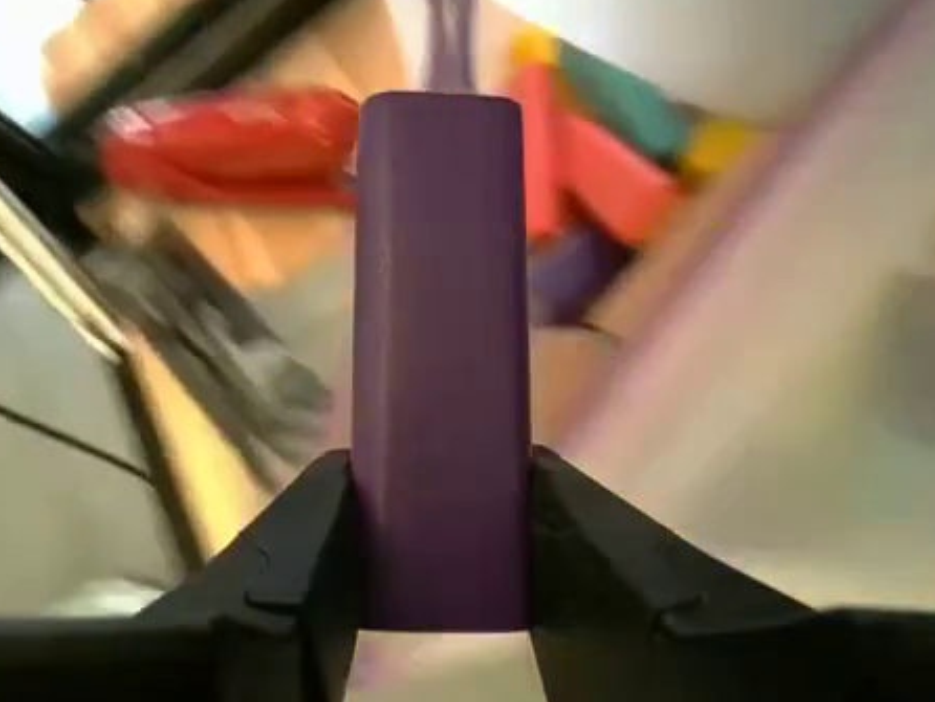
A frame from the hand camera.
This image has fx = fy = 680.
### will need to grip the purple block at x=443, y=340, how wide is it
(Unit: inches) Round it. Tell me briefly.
Width-wise, the purple block at x=443, y=340 comes in at 1 in.

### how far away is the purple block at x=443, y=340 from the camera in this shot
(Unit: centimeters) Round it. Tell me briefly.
In camera coordinates, the purple block at x=443, y=340 has a depth of 9 cm.

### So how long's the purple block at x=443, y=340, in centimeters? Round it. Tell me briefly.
The length of the purple block at x=443, y=340 is about 8 cm.

